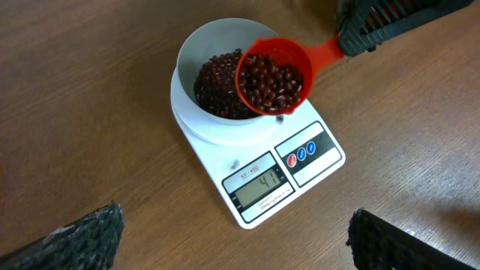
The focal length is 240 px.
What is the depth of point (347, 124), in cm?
32.7
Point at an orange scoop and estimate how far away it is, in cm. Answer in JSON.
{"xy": [310, 59], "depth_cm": 17.6}
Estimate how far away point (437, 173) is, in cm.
31.3
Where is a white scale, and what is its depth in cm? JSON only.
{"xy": [267, 158], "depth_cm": 28.4}
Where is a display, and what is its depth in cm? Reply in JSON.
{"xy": [264, 184], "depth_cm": 27.7}
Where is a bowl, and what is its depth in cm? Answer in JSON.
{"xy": [229, 34], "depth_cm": 27.6}
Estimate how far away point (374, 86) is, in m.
0.348
